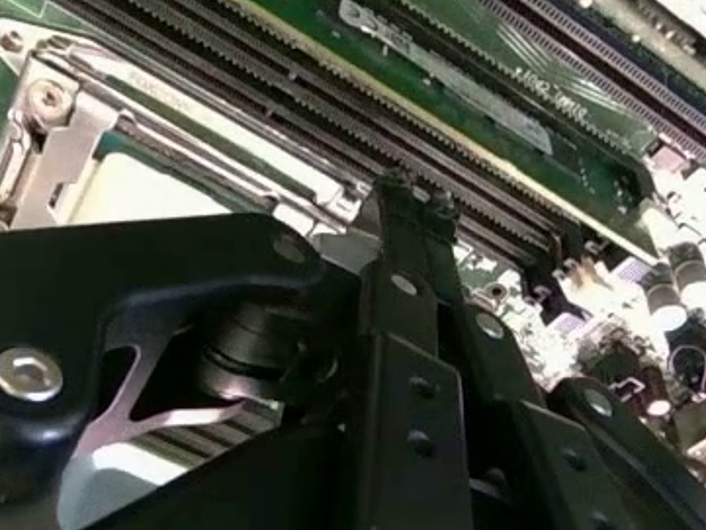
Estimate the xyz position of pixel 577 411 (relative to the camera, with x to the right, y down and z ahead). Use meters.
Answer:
(0.033, 0.021, 0.113)

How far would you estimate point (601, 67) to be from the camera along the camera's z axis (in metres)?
0.146

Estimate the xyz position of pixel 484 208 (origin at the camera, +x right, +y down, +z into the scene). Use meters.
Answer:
(0.030, -0.013, 0.178)

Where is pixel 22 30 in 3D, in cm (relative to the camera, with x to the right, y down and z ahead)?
(-6.8, -4.9, 16.0)

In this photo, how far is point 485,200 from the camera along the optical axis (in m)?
0.173

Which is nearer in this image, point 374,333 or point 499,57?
point 374,333

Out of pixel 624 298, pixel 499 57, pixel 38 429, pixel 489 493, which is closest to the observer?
pixel 38 429

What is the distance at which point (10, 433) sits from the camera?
0.066 m

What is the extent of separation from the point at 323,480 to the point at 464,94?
0.274 ft

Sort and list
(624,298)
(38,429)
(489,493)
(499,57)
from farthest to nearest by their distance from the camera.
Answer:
(624,298)
(499,57)
(489,493)
(38,429)

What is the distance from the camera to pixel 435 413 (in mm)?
88

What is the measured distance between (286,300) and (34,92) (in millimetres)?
90

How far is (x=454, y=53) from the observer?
0.494ft

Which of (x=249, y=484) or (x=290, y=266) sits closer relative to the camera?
(x=249, y=484)

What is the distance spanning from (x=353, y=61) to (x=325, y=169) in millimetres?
52

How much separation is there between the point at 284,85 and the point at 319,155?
0.020 metres

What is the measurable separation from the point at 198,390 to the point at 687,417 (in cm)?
15.5

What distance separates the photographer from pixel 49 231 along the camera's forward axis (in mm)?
89

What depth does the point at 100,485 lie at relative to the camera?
0.242 m

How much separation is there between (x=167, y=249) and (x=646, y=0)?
0.062 meters

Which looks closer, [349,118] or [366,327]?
[366,327]

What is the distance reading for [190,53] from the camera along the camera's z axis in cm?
15.6

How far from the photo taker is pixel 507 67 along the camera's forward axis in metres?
0.158
